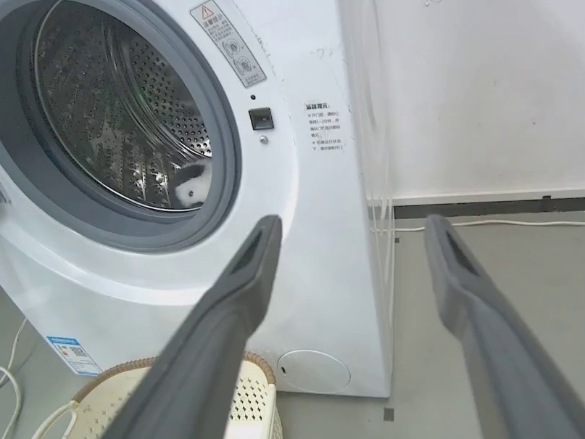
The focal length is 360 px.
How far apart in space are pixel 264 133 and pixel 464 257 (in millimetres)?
309

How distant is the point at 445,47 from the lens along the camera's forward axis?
0.707m

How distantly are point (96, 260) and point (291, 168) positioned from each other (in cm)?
35.5

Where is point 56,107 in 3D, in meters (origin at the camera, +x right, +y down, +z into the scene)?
(-0.335, -0.162, 0.540)

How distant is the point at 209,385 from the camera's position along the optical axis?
66mm

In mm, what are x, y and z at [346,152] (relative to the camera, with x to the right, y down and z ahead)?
(51, -65, 334)

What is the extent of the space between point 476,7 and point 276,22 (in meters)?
0.594

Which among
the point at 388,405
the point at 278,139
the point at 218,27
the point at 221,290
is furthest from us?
the point at 388,405

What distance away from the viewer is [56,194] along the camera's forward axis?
0.525 metres

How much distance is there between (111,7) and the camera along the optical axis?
338 millimetres

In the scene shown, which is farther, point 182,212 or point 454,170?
point 454,170

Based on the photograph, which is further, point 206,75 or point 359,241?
point 359,241

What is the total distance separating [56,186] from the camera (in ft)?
1.744

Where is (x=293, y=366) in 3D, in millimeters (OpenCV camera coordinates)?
(3, 225, 552)

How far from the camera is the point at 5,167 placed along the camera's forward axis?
50.0 centimetres

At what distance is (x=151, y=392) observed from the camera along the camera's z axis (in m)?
0.064

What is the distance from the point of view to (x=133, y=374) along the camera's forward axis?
1.883 feet

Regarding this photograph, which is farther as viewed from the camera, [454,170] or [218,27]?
[454,170]

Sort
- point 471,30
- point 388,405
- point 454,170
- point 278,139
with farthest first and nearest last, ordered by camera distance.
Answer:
point 454,170 > point 471,30 > point 388,405 > point 278,139

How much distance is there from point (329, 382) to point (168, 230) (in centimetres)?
33.2

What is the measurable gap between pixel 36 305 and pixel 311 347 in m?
0.463

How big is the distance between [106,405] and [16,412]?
12.46 inches

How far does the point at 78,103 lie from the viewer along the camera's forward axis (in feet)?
1.804
